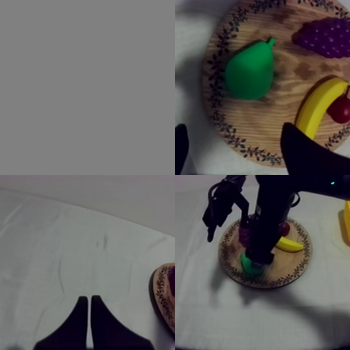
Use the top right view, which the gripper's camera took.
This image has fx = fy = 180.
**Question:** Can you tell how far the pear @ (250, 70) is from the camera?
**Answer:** I'd say 8.5 in.

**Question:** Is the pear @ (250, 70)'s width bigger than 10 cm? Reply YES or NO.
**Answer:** NO

